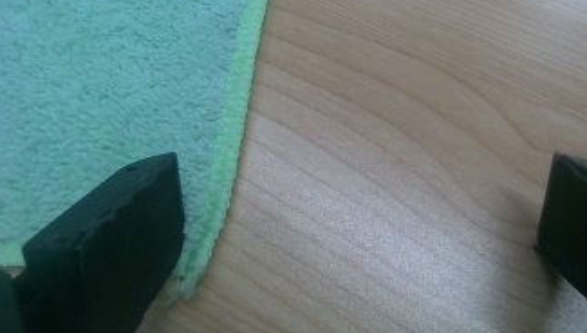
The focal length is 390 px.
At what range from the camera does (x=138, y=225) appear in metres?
0.073

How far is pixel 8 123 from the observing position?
0.121 metres

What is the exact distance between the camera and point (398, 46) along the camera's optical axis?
123 millimetres

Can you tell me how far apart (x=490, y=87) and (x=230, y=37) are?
84 millimetres

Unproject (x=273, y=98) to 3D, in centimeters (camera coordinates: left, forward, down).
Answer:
(0.6, 11.8, -2.0)

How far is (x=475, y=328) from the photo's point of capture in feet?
0.291

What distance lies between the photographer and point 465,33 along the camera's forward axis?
12.3 centimetres

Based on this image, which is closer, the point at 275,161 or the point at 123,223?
the point at 123,223

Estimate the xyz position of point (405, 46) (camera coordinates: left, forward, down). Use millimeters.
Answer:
(-36, 123, -39)

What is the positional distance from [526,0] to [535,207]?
0.251 ft

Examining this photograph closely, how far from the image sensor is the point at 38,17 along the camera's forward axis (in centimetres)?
13.8

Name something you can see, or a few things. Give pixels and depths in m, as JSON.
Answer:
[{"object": "cloth", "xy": [80, 67], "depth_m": 0.128}]

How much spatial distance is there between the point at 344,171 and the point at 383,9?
62 millimetres

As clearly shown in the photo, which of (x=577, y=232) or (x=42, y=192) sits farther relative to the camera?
(x=42, y=192)

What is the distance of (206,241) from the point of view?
0.334 feet

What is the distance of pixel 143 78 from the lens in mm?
124

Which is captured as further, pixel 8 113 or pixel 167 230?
pixel 8 113

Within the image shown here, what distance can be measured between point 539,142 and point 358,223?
0.057 m
